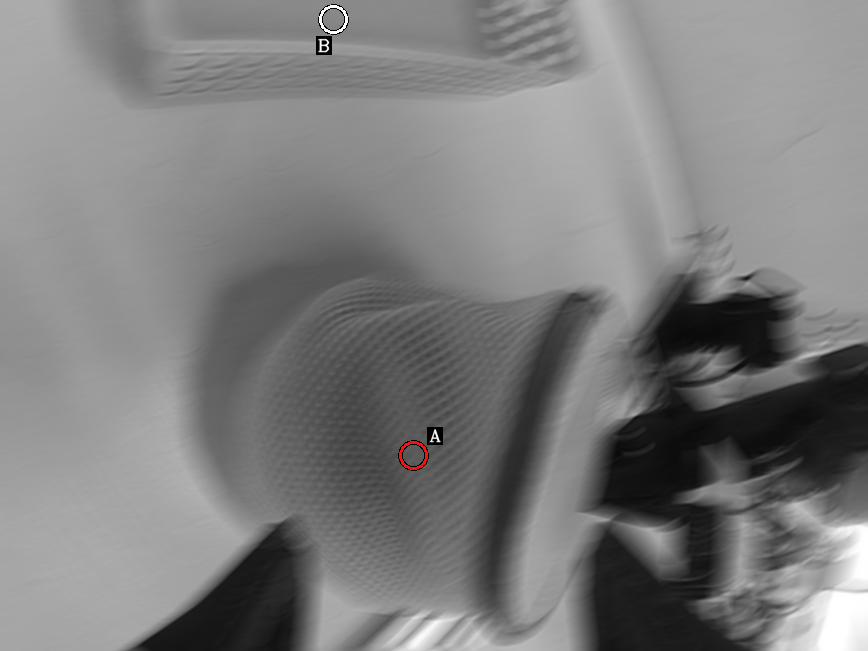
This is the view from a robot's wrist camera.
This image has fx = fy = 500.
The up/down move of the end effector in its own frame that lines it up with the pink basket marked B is 5 in up.
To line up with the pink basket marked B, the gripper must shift left.
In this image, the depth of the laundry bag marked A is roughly 6 in.
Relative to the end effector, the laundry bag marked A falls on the left.
